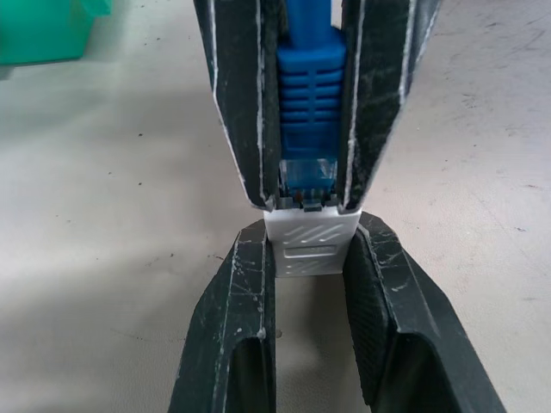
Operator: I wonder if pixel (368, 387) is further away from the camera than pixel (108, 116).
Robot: no
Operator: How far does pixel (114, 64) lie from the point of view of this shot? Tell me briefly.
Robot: The distance between the lens and pixel (114, 64) is 13.4 cm.
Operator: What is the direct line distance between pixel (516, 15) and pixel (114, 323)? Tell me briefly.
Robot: From pixel (516, 15) to pixel (114, 323) it is 18.2 cm.
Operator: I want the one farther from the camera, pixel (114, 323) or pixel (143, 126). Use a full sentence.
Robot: Between pixel (114, 323) and pixel (143, 126), the object deeper in the scene is pixel (143, 126).
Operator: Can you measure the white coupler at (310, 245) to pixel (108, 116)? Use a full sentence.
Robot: In the real scene, the white coupler at (310, 245) and pixel (108, 116) are separated by 9.0 cm, point to point.
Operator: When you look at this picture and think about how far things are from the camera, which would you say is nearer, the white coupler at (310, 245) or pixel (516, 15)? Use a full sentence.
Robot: In the comparison between the white coupler at (310, 245) and pixel (516, 15), the closer to the camera is the white coupler at (310, 245).
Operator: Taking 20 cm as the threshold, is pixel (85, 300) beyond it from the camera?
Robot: no
